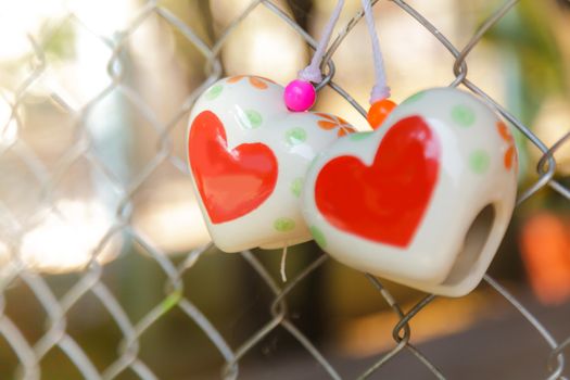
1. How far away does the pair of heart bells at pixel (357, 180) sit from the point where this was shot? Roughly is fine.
The pair of heart bells at pixel (357, 180) sits about 34 cm away.
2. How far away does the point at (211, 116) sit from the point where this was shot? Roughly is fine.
The point at (211, 116) sits about 37 cm away.
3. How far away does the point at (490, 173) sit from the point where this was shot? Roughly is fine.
The point at (490, 173) sits about 31 cm away.
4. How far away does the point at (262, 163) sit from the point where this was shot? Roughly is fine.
The point at (262, 163) sits about 36 cm away.
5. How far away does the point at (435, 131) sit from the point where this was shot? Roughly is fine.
The point at (435, 131) sits about 32 cm away.
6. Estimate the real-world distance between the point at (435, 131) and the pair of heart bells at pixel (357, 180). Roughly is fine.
About 3 cm apart.
